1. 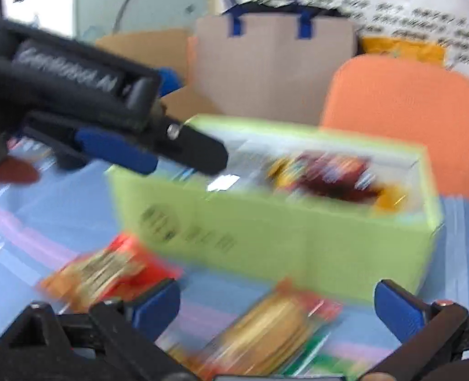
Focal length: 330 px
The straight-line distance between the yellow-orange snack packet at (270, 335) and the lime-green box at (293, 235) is 3.2 inches.
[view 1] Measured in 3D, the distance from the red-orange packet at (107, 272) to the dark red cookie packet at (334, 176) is 8.5 inches.
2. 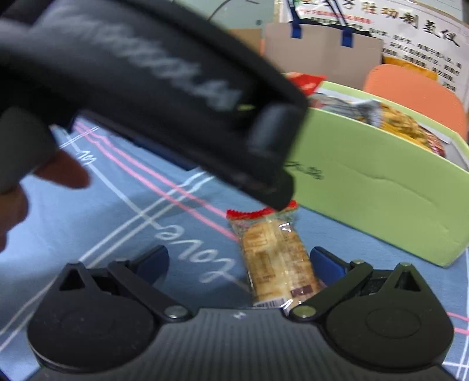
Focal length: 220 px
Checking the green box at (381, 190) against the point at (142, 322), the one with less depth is the point at (142, 322).
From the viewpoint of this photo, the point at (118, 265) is 3.1 inches away.
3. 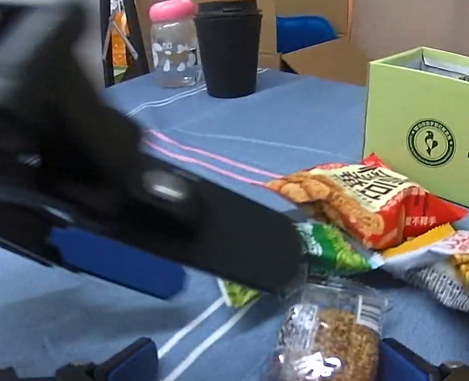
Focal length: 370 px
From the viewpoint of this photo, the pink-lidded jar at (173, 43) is 20.7 inches away.
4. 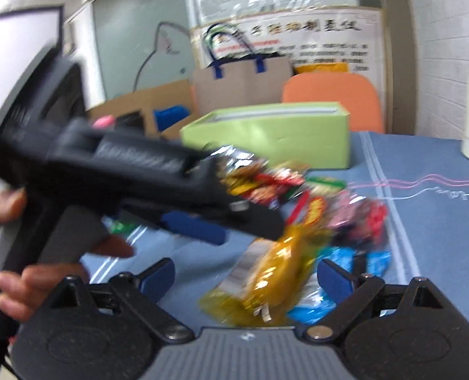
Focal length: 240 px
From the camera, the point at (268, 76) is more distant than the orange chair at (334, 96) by 5.9 inches.
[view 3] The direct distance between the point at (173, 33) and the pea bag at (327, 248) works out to 17.9 inches.
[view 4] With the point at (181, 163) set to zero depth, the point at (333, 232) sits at 4.5 inches.
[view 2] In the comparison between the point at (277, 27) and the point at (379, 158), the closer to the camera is the point at (379, 158).
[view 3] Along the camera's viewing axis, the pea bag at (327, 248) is 6.7 inches out.
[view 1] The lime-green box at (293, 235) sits 10.2 inches from the camera.
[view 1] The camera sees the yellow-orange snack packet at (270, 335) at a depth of 8.3 inches.
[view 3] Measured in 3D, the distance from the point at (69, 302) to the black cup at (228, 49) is 14.3 inches.
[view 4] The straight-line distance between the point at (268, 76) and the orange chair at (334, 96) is 11.5 inches.
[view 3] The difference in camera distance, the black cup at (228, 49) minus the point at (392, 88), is 8.3 inches.
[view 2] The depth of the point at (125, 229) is 6.8 inches.
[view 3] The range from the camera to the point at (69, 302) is 7.6 inches.
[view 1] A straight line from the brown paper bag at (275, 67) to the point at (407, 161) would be 21.9 inches long.
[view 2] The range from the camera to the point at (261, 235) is 5.7 inches.
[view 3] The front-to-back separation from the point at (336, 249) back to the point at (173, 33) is 13.7 inches.
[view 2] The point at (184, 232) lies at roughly 6.8 inches from the camera.
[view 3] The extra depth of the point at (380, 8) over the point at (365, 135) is 19.1 inches.
